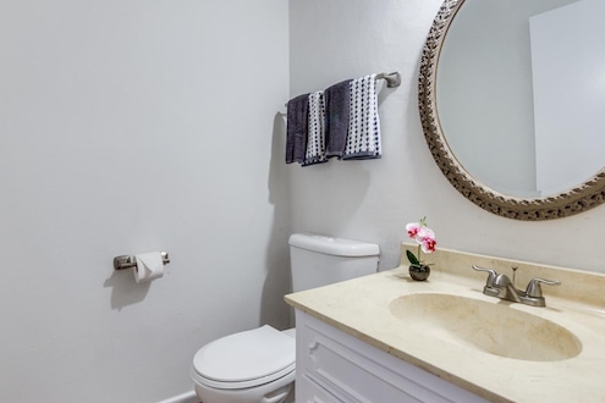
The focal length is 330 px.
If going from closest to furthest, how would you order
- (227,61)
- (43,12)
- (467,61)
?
(467,61) < (43,12) < (227,61)

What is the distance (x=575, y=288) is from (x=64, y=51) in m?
1.94

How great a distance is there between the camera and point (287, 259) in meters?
1.98

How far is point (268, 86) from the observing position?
1.86m

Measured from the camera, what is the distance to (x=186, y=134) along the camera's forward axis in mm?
1616

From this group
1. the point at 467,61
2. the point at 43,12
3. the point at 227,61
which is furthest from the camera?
the point at 227,61

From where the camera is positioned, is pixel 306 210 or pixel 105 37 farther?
pixel 306 210

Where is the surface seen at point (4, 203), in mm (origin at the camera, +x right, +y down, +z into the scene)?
(-1112, 3, 1257)

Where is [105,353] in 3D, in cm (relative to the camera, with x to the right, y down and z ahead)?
(-85, 65, 147)

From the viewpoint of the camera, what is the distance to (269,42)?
72.9 inches

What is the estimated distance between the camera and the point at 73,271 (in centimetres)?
139

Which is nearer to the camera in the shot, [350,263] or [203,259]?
[350,263]

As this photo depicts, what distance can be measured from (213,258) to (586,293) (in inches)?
58.6

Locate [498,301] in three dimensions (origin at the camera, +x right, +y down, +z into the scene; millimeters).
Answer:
(546, 276, 903)

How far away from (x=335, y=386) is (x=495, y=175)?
0.77 metres

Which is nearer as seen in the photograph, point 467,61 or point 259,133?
point 467,61

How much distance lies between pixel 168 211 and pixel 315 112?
0.86m

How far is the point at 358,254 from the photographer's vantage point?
1.36m

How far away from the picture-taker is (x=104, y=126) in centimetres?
142

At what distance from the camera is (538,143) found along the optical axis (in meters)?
0.92

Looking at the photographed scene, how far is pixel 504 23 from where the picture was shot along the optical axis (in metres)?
0.97

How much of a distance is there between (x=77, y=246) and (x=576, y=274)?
1739 millimetres

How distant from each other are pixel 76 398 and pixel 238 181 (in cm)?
116
